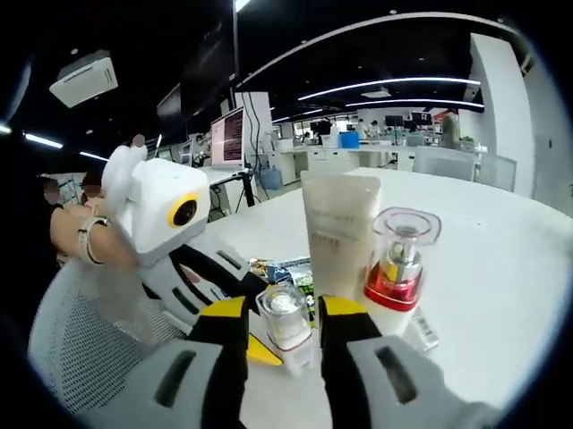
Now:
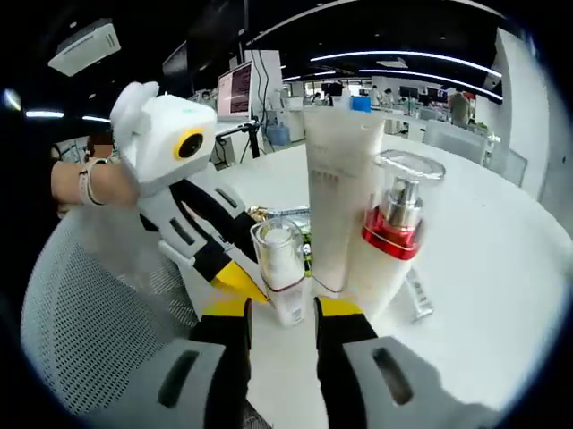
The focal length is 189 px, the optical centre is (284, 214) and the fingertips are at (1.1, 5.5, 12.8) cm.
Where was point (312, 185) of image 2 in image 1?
[313, 247]
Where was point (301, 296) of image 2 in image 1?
[309, 350]
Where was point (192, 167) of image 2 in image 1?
[190, 233]
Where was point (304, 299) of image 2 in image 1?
[312, 351]
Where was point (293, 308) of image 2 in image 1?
[302, 362]
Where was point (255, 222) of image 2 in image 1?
[258, 282]
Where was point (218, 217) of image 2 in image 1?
[221, 279]
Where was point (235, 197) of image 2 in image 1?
[237, 258]
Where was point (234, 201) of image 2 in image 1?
[237, 262]
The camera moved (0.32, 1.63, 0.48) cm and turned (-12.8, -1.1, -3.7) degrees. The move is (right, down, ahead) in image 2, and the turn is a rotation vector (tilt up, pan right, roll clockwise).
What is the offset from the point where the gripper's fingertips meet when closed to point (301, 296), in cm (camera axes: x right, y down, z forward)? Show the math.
In image 1: (309, 350)
Lens distortion: too large to triangulate
Depth by eye ~ 14.2 cm
Right of the camera ~ 1.3 cm
Down from the camera ~ 6.6 cm
Offset = (right, down, depth) - fingertips = (1.3, 6.6, 14.2) - (1.1, 5.5, 12.8) = (0.2, 1.1, 1.4) cm
Between the fingers? maybe
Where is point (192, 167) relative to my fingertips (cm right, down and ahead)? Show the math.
In image 1: (190, 233)
Lens distortion: too large to triangulate
Depth by eye ~ 14.3 cm
Right of the camera ~ -7.8 cm
Down from the camera ~ -4.0 cm
Offset = (right, down, depth) - fingertips = (-7.8, -4.0, 14.3) - (1.1, 5.5, 12.8) = (-8.9, -9.5, 1.5) cm
Between the fingers? no
